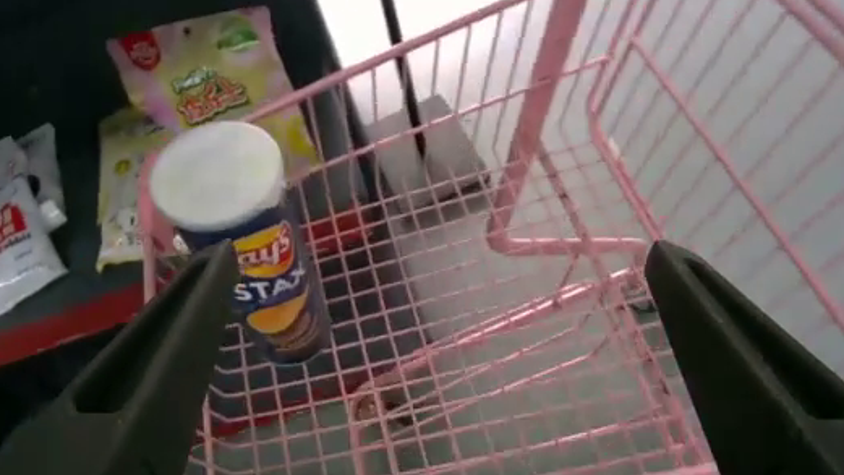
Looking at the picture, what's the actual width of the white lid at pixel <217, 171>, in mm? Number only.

67

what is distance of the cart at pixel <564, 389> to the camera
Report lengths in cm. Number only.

94.1

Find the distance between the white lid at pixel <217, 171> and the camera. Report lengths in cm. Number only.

27.6

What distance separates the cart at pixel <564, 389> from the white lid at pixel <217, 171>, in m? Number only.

0.807

